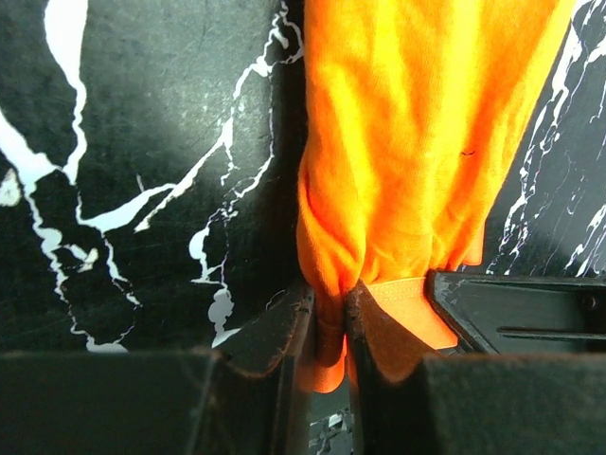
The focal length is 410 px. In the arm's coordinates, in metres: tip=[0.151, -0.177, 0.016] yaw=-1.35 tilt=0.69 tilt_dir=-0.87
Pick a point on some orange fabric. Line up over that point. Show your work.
Orange fabric: pixel (427, 70)
Spot straight below the gripper: (320, 272)
Error right in the image: about 0.024 m
Error up in the image: about 0.071 m
Image right, in the arm's axes = (cos(yaw), sin(yaw)) = (cos(-1.35), sin(-1.35)) = (0.219, -0.976)
Image up, in the arm's axes = (-sin(yaw), cos(yaw)) = (0.976, 0.219)
Move = error right * image right + error up * image up = 0.024 * (0.219, -0.976) + 0.071 * (0.976, 0.219) = (0.075, -0.008) m
New position = tip + move = (0.151, -0.177) + (0.075, -0.008) = (0.226, -0.185) m
Length of the move = sqrt(0.075^2 + (-0.008)^2) = 0.075 m
Lined up before the move (within 0.02 m)? 0.075 >= 0.02, so no
